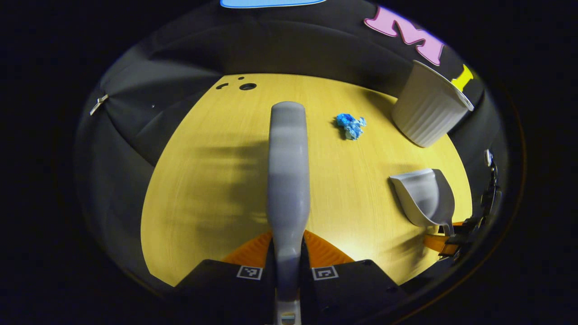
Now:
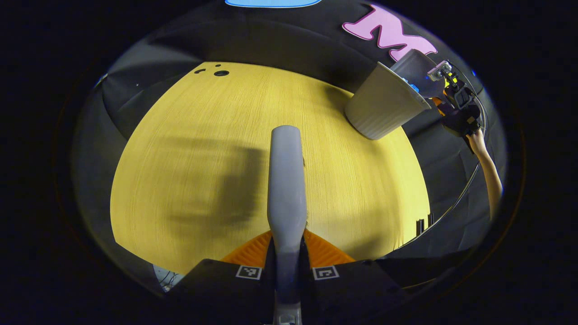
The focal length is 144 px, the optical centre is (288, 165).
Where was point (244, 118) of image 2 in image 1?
hidden
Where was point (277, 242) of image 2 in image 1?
on the gripper
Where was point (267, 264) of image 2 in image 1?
on the gripper
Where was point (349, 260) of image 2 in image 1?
on the gripper
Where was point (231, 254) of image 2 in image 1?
on the gripper
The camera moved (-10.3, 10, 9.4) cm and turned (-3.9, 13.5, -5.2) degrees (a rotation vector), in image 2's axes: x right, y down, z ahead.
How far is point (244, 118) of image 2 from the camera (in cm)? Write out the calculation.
Same point in image 1: hidden, so can't triangulate
Depth ≈ 30.2 cm
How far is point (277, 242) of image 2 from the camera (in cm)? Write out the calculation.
Same point in image 1: it moves with the camera, so can't triangulate
Depth ≈ 10.5 cm
